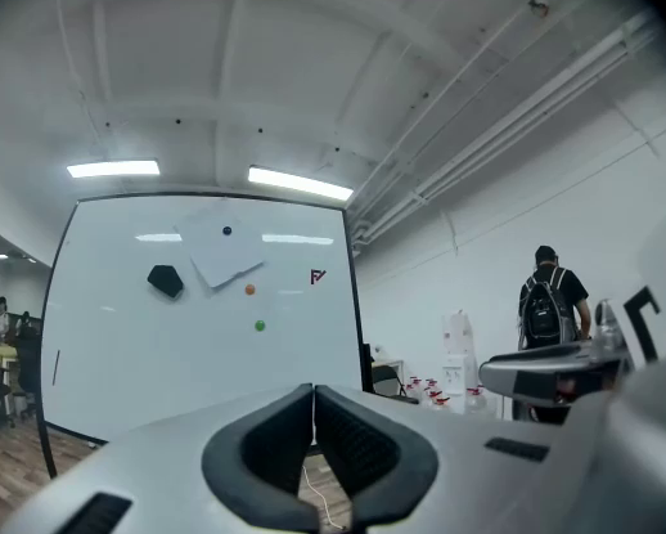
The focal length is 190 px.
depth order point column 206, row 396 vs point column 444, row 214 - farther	point column 444, row 214
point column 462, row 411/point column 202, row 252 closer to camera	point column 202, row 252
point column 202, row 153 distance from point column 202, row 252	2.89m
